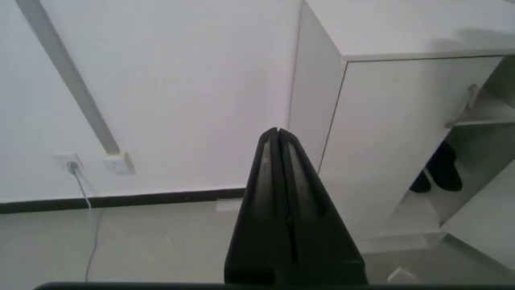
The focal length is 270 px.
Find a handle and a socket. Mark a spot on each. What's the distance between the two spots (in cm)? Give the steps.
Handle: pixel (465, 108), depth ≈ 43.1 cm
Socket: pixel (63, 158), depth ≈ 82.7 cm
Difference across the image ≈ 95.4 cm
Depth difference = 82.7 - 43.1 = 39.6 cm
Straight-line distance = √(difference across the image² + depth difference²) = √(95.4² + 39.6²) = 103.3 cm
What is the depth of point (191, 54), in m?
0.624
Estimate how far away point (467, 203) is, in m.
0.717
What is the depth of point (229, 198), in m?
1.035
